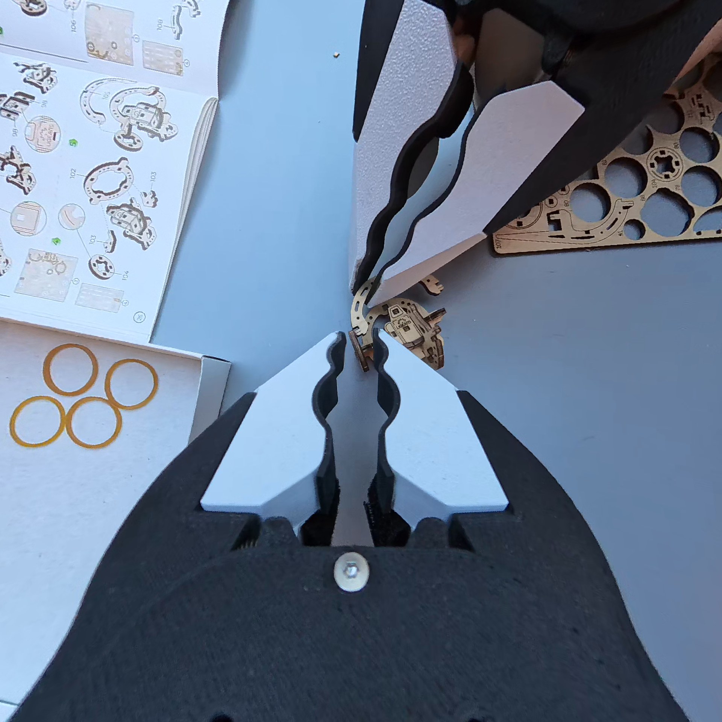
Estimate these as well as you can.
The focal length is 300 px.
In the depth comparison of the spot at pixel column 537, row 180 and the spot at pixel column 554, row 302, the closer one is the spot at pixel column 537, row 180.
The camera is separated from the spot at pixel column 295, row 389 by 10 centimeters.
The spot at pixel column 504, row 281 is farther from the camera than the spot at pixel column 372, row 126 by 7 centimeters.
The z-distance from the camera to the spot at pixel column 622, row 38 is 8 centimeters.
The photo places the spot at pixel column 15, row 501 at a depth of 16 centimeters.
